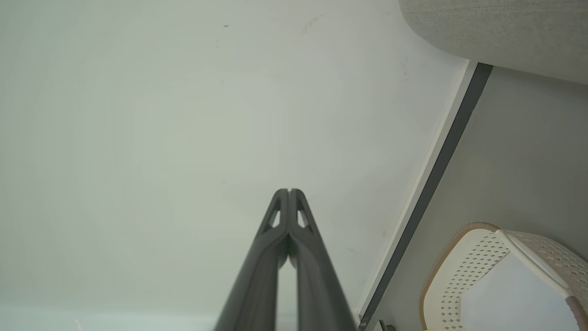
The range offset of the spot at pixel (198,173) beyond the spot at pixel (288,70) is 10 centimeters.
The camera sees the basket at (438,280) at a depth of 48 centimeters.
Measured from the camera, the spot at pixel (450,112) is 58 centimeters away.
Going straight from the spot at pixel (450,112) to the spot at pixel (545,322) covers 45 centimeters.
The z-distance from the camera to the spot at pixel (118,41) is 47 centimeters.
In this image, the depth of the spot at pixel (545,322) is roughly 34 centimeters.
